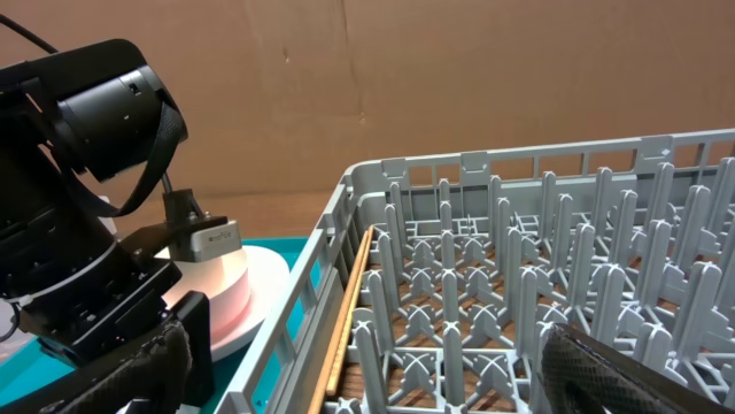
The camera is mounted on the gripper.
Q1. Sideways move to line up with the teal tray at [31, 369], please.
A1. 0.328 meters to the left

Q2. How big a vertical shift, in the gripper frame, aims the gripper at the teal tray at [31, 369]?
A2. 0.226 meters down

Q3. Determine the axial distance between the fingertips and the teal tray at [31, 369].
A3. 0.189 meters

